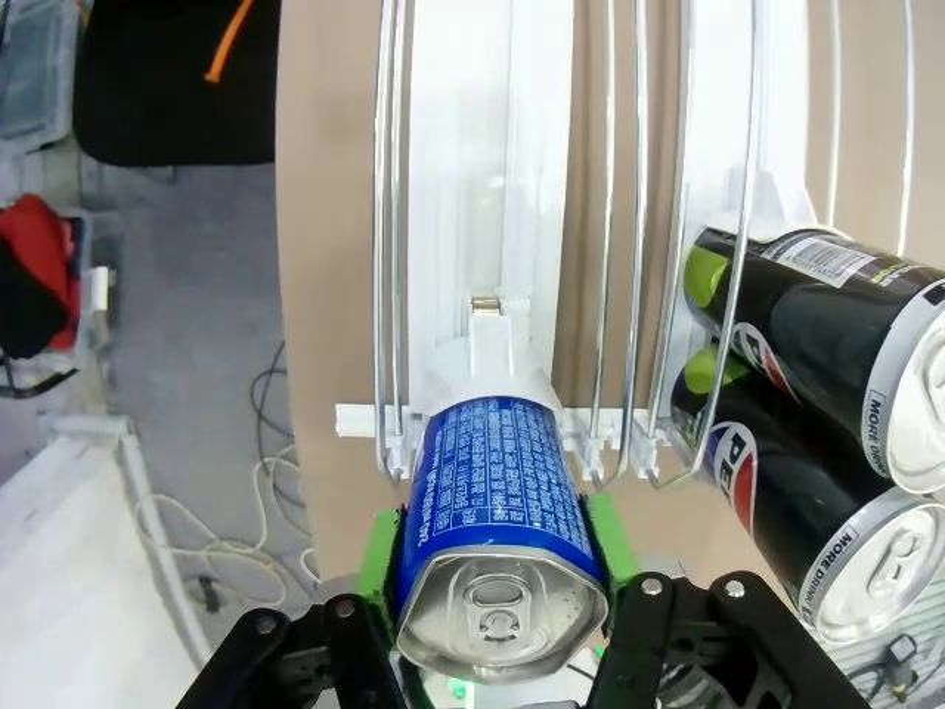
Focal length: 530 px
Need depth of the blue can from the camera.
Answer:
approximately 12.5cm
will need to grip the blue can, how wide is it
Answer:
approximately 4.7cm
